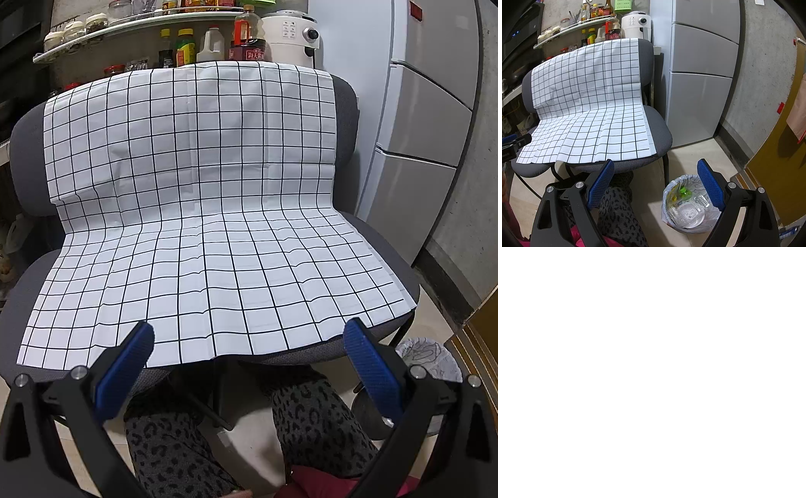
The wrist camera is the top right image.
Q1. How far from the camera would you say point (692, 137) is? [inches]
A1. 37.2

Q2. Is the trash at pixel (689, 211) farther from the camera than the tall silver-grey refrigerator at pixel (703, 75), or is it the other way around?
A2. tall silver-grey refrigerator

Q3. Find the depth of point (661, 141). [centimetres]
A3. 37.8

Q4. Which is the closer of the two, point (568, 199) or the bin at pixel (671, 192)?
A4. point (568, 199)

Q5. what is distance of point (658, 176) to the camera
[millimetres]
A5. 780

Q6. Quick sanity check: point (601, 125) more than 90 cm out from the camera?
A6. No

